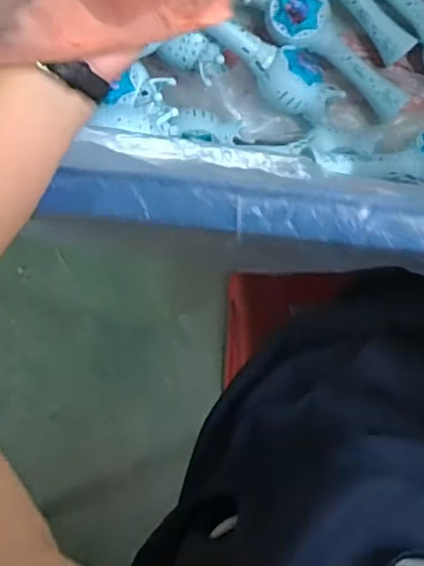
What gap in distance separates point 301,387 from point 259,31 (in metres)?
0.453

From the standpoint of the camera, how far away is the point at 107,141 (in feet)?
1.345

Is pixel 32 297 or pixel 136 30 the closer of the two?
pixel 136 30

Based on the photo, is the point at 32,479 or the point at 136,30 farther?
the point at 32,479

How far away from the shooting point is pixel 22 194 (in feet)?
1.095

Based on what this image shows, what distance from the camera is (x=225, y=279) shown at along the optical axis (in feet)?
3.503

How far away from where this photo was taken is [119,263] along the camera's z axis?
1.126 meters

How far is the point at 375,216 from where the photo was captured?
330 mm

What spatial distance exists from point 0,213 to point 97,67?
0.096m

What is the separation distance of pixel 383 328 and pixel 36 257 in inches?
30.60

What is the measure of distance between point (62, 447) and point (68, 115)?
990mm

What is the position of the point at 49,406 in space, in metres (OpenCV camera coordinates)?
(-0.300, 0.224, 1.192)

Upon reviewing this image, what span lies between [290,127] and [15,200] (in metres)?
0.454

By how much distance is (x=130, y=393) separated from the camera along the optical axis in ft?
3.875

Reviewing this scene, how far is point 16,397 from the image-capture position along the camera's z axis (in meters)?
1.183

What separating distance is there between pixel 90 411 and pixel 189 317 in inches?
10.59

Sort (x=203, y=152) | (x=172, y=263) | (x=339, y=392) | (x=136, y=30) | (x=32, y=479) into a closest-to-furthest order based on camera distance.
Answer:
1. (x=136, y=30)
2. (x=203, y=152)
3. (x=339, y=392)
4. (x=172, y=263)
5. (x=32, y=479)

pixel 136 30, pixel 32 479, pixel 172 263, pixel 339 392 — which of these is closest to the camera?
pixel 136 30

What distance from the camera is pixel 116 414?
1.190 meters

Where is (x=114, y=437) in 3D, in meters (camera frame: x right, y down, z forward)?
(-0.180, 0.285, 1.197)

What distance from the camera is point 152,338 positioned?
1.141 m

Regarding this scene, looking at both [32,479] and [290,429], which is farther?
[32,479]

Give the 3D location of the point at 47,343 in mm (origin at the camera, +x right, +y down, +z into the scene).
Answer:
(-301, 106, 1158)
